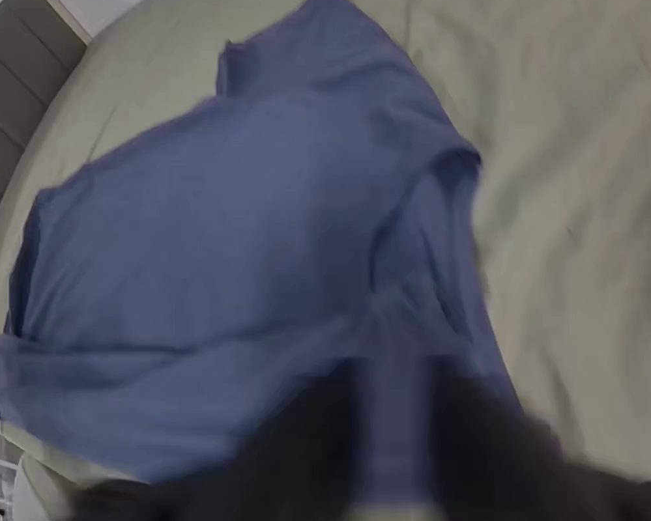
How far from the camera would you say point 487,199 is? 8.7 in
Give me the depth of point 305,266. 9.9 in
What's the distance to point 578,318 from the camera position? 6.8 in
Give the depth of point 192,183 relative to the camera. 13.3 in
